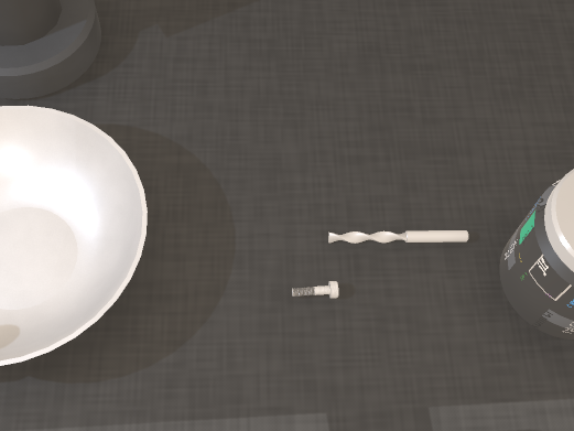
**Question:** What distance is the point at 477,301 from the camera at? [cm]
**Answer:** 50.1

**Question:** How far away from the viewer does the bolt seen at 318,290 sit? [cm]
**Answer:** 49.0

**Question:** The point at 89,44 is how far from the camera? [cm]
**Answer:** 55.9

**Question:** how much behind the point at 538,265 is the point at 2,181
[cm]
**Answer:** 6.8

